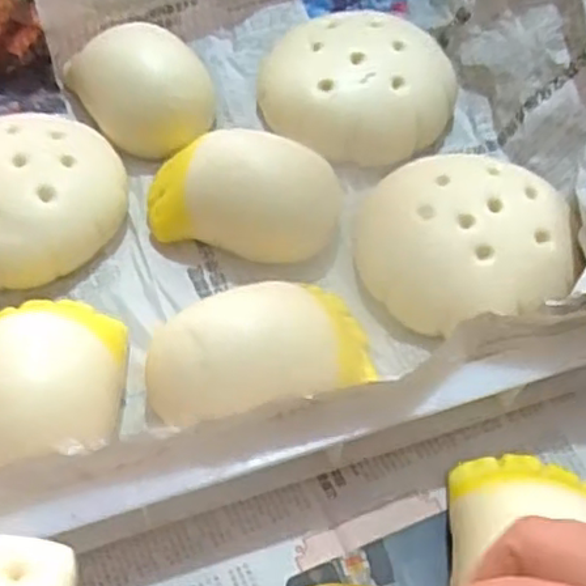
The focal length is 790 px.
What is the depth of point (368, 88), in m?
0.50
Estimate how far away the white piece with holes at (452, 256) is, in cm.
45.2
